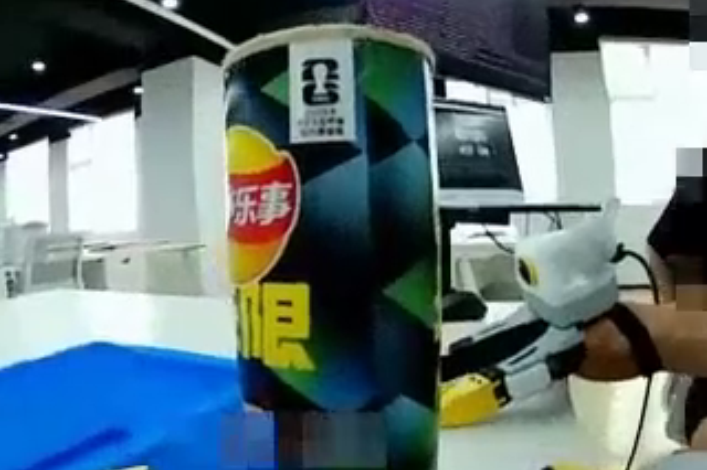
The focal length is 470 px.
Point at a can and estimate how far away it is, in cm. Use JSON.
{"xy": [328, 122], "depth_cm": 11.2}
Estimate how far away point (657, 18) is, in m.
3.372
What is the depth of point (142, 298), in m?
0.951
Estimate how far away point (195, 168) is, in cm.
423.2
